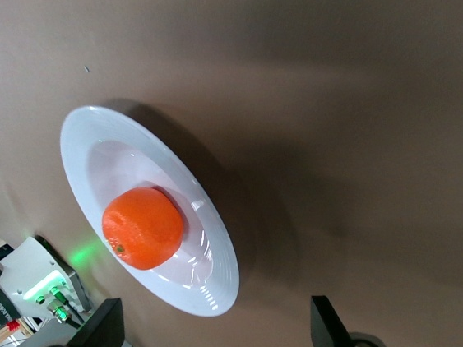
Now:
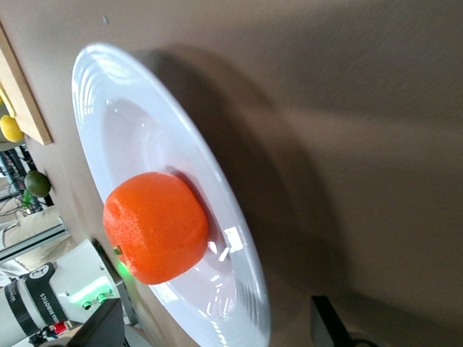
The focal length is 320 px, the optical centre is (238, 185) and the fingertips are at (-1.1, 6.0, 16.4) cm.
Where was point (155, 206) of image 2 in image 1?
[148, 214]
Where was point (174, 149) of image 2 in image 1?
[152, 169]
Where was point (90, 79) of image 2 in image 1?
[80, 129]
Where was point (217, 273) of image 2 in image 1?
[193, 256]
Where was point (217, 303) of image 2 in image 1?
[194, 277]
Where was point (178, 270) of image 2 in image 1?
[165, 258]
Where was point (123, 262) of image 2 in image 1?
[123, 257]
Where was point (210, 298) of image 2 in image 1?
[188, 274]
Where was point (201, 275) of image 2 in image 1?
[179, 259]
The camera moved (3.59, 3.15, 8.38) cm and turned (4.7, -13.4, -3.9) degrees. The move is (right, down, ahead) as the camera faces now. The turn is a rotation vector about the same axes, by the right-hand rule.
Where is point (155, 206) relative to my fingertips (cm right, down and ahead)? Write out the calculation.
In image 1: (148, 214)
Lens distortion: small
Corrected for the turn = (148, 214) rotated by (-4.7, 13.4, 3.9) degrees = (222, 236)
Shift in x = 222 − 155 = 67 px
Pixels from centre = 222 − 238 = -16 px
Depth = (focal length × move right − pixels from centre × move ahead) ÷ shift = (320 × 3.59 − (-16) × 8.38) ÷ 67 = (1148.8 − (-134.08)) ÷ 67 = 1282.88 ÷ 67 = 19.1 cm
Right of the camera = (x − centre x) × depth ÷ focal length = (155 − 238) × 19.1 ÷ 320 = -5.0 cm
Down from the camera = (y − centre y) × depth ÷ focal length = (206 − 185) × 19.1 ÷ 320 = 1.3 cm
Offset = (right, down, depth) − fingertips = (-5.0, 1.3, 19.1) − (-1.1, 6.0, 16.4) = (-3.9, -4.7, 2.7) cm
If I closed now, would that point be between the fingertips? no
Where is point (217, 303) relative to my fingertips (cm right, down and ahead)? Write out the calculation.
In image 1: (194, 277)
Lens distortion: small
Corrected for the turn = (194, 277) rotated by (-4.7, 13.4, 3.9) degrees = (262, 305)
Shift in x = 262 − 217 = 45 px
Pixels from centre = 262 − 238 = 24 px
Depth = (focal length × move right − pixels from centre × move ahead) ÷ shift = (320 × 3.59 − 24 × 8.38) ÷ 45 = (1148.8 − 201.12) ÷ 45 = 947.68 ÷ 45 = 21.1 cm
Right of the camera = (x − centre x) × depth ÷ focal length = (217 − 238) × 21.1 ÷ 320 = -1.4 cm
Down from the camera = (y − centre y) × depth ÷ focal length = (303 − 185) × 21.1 ÷ 320 = 7.8 cm
Offset = (right, down, depth) − fingertips = (-1.4, 7.8, 21.1) − (-1.1, 6.0, 16.4) = (-0.3, 1.8, 4.7) cm
If I closed now, would that point be between the fingertips? no
